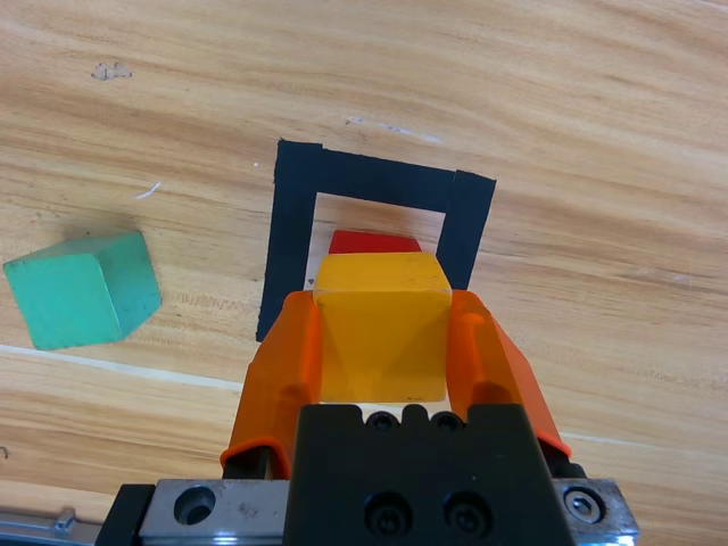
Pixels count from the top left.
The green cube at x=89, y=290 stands 0.041m high.
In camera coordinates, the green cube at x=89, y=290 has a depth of 0.183m.
